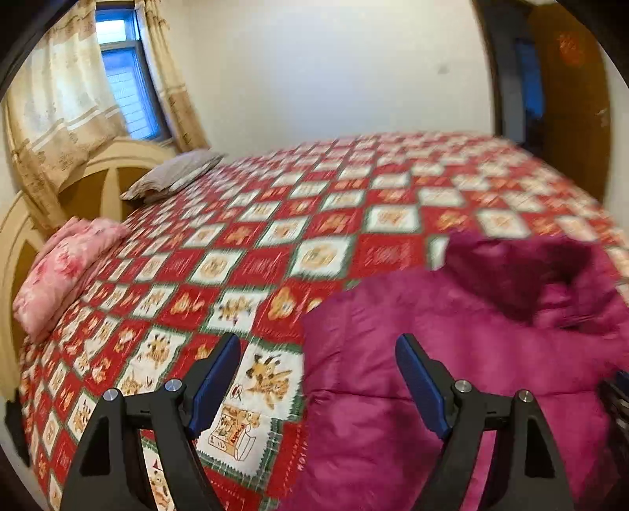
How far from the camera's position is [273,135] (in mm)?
1812

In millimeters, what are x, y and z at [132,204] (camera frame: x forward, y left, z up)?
(1037, 1047, 373)

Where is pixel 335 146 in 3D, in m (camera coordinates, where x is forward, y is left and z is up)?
(0.921, -0.077, 0.520)

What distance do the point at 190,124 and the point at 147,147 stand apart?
1.333 feet

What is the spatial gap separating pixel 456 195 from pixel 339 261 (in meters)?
0.284

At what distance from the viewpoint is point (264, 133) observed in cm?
180.5

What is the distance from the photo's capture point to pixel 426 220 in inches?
13.47

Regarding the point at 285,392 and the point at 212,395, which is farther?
the point at 285,392

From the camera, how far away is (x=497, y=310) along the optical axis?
175mm

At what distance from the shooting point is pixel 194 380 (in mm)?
75

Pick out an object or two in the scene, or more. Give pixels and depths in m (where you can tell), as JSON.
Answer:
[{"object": "bedspread", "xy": [252, 260], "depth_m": 0.378}, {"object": "striped pillow", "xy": [177, 173], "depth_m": 1.027}, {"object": "folded pink quilt", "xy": [67, 271]}, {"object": "wooden headboard", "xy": [98, 173]}]

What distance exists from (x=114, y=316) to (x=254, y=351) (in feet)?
1.139

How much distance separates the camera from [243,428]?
0.171 m

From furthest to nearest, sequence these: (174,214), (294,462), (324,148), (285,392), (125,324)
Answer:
(324,148), (174,214), (125,324), (285,392), (294,462)

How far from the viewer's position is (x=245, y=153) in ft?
6.378

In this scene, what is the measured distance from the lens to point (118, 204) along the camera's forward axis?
3.140 feet

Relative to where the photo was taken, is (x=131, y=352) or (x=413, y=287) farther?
(x=131, y=352)

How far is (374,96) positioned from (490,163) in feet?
4.693
